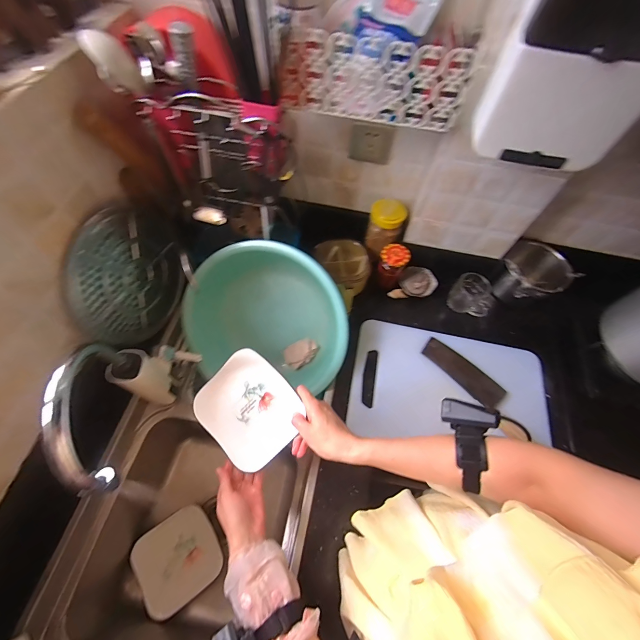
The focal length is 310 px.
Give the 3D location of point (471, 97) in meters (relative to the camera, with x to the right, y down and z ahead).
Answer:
(0.244, -0.358, 0.494)

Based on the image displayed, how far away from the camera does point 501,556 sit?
0.926 feet

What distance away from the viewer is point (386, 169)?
70.4 cm

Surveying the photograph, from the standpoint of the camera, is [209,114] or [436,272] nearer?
[209,114]

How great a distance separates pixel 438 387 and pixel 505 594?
0.471m

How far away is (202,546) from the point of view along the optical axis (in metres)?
0.736

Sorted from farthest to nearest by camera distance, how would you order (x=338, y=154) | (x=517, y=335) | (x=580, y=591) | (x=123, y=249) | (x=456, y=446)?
(x=517, y=335) > (x=338, y=154) > (x=123, y=249) > (x=456, y=446) > (x=580, y=591)

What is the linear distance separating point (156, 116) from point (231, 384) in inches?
18.92

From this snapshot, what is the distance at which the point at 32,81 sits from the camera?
1.360 feet

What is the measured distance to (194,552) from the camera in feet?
2.401

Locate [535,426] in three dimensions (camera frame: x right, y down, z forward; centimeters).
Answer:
(48.6, 24.0, 69.5)

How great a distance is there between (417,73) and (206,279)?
619 mm

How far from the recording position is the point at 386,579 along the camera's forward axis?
0.401m

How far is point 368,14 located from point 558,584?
70.8 cm

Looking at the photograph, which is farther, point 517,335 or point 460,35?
point 517,335

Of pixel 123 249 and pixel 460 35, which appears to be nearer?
pixel 460 35

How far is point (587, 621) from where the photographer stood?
0.657ft

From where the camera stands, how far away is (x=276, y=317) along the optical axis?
835 millimetres

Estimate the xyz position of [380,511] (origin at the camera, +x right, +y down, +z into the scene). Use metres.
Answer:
(0.100, 0.317, 0.513)

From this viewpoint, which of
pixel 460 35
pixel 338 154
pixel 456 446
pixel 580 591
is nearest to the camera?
pixel 580 591

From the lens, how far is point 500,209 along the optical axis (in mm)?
664

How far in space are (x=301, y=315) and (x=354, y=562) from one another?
20.56 inches

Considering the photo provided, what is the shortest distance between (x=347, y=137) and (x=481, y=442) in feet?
2.072
